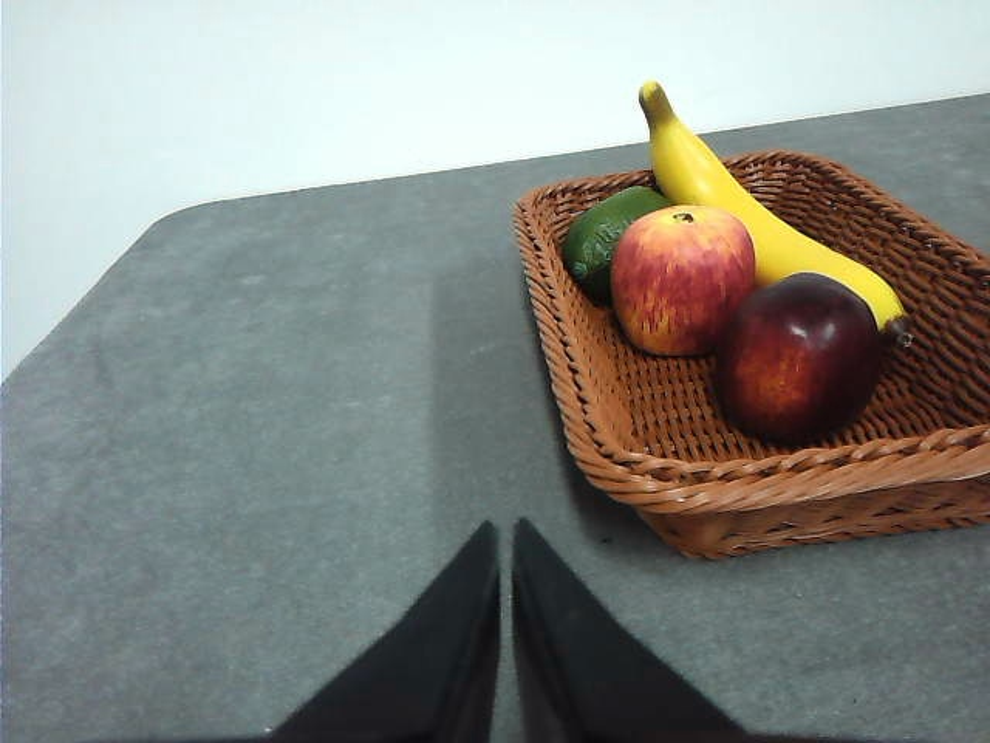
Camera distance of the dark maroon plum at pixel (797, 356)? Somewhere near 26.5 centimetres.
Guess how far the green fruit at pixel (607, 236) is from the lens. 38.6 centimetres from the camera.
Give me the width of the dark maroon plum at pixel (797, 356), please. roughly 5.9 centimetres
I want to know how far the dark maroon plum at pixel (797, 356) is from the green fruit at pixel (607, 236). It's about 14.9 centimetres.
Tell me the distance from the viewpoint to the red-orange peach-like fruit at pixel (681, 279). The depth is 32.1 centimetres.
